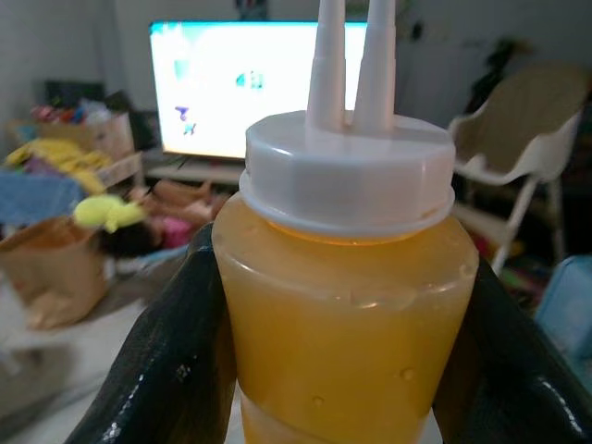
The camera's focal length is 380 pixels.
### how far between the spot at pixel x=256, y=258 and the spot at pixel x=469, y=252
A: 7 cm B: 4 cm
B

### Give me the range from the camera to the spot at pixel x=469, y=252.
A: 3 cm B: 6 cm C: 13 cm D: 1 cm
B

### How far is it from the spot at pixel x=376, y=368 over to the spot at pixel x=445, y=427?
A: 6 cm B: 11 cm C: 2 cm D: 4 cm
C

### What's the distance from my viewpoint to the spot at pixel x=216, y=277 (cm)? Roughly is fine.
7 cm.

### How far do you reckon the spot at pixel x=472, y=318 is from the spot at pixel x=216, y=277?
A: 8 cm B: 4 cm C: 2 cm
B

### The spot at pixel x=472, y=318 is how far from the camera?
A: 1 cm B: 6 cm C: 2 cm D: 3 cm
B

